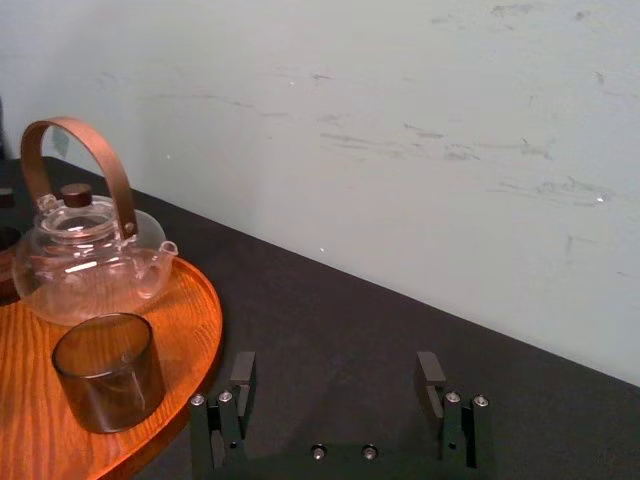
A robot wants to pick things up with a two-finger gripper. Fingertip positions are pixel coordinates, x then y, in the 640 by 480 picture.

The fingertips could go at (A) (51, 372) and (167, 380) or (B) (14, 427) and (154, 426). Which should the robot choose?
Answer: A

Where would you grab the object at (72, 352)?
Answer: [[42, 396], [170, 351]]

